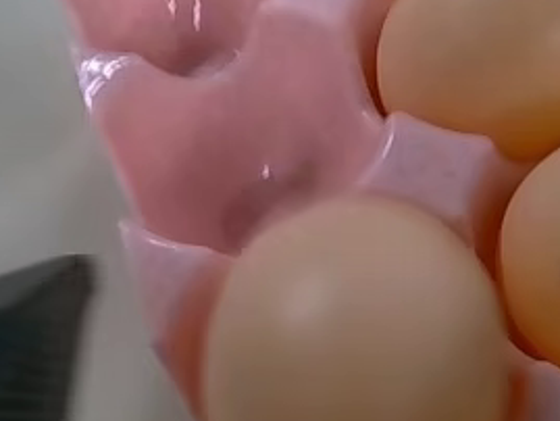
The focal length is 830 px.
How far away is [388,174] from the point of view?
125mm

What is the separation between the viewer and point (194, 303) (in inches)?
4.56

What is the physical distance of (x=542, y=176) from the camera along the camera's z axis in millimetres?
117

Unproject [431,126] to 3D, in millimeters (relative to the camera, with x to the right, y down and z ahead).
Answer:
(24, -13, 130)

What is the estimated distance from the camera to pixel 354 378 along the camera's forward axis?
97 mm

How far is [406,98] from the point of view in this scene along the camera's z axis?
0.14m

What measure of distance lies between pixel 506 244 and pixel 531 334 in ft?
0.04

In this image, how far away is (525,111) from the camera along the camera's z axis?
0.13 meters

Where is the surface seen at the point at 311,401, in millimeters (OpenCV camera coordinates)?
(4, 22, 97)

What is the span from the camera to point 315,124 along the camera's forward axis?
0.15 m

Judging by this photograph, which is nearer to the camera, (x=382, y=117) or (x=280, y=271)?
(x=280, y=271)

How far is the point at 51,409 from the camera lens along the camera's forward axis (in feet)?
0.28

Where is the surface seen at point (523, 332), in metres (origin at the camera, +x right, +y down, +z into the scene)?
(0.033, 0.017, 0.111)

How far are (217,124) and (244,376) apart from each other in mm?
60

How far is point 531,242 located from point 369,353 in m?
0.03

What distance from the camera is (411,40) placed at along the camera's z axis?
0.443ft

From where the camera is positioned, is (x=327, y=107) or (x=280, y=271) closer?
(x=280, y=271)
